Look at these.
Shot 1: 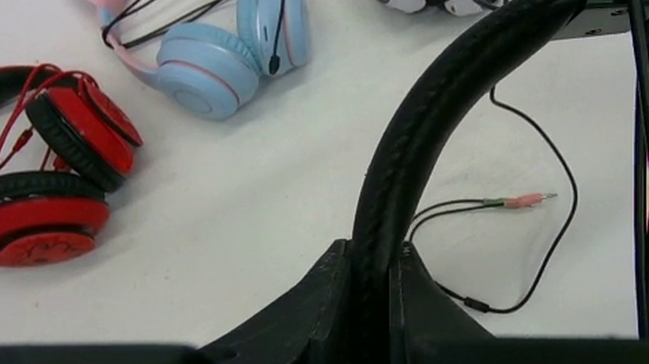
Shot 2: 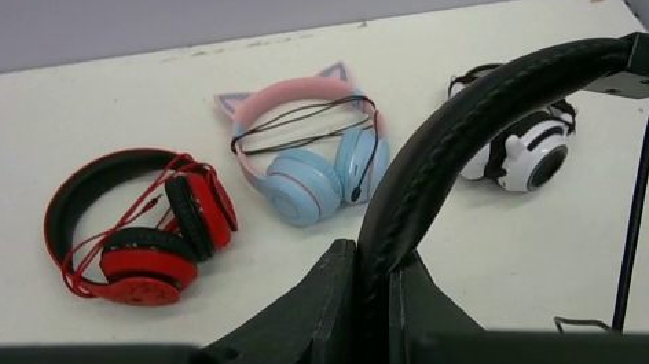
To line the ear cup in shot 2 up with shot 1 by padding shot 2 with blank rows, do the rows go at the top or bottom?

bottom

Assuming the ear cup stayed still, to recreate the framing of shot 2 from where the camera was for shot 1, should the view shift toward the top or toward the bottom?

toward the top

